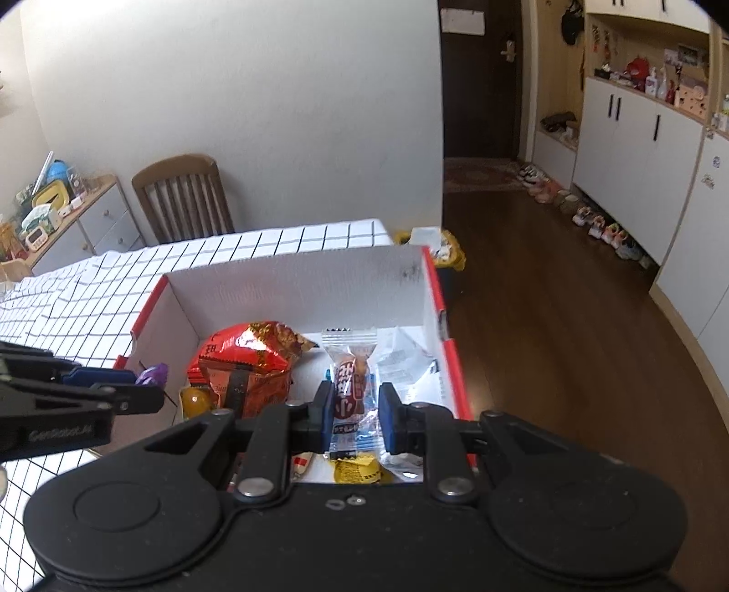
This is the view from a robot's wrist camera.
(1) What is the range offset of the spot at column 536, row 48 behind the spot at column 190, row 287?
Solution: Approximately 133.0 centimeters
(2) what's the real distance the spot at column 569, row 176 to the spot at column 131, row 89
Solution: Approximately 246.2 centimeters
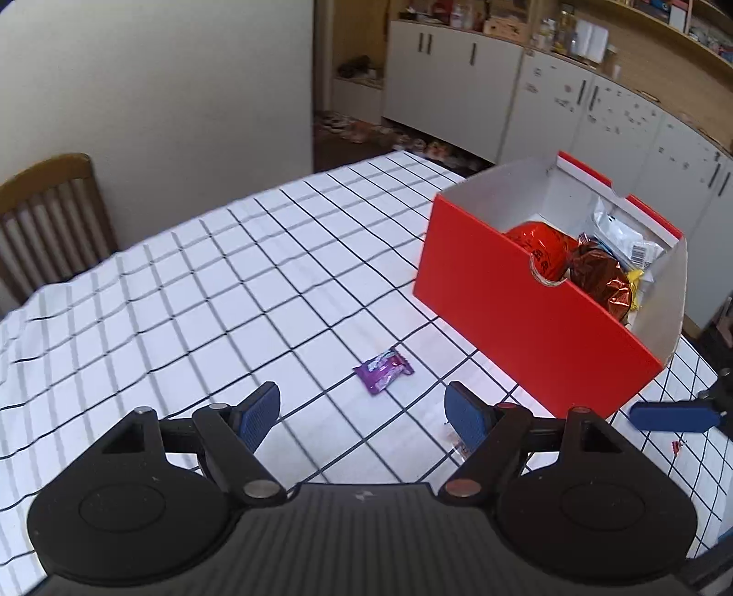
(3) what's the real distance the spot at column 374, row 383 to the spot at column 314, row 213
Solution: Approximately 22.5 centimeters
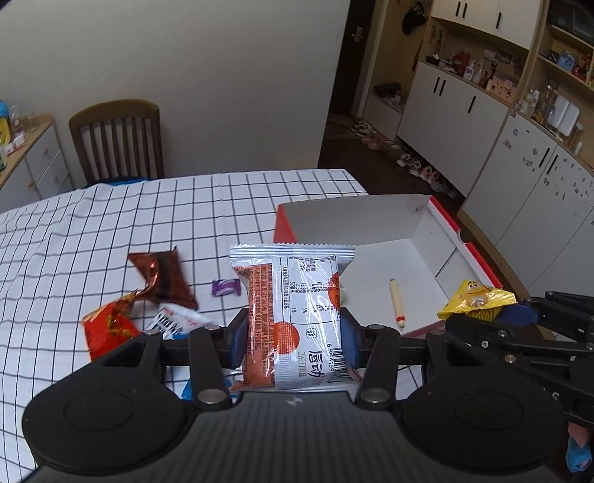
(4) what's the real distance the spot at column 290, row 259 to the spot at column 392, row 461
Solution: Approximately 9.6 centimeters
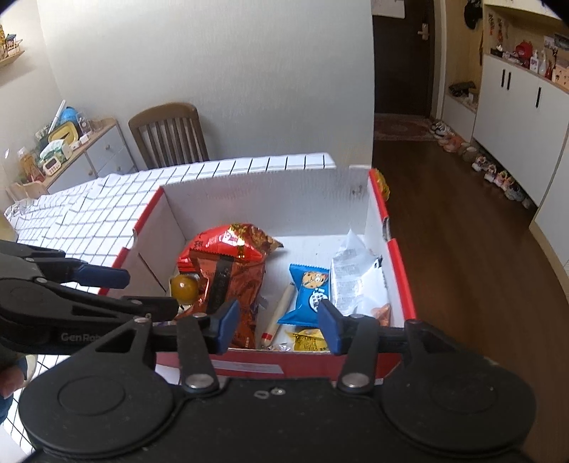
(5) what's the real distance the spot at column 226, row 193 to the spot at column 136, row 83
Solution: Approximately 108.2 centimeters
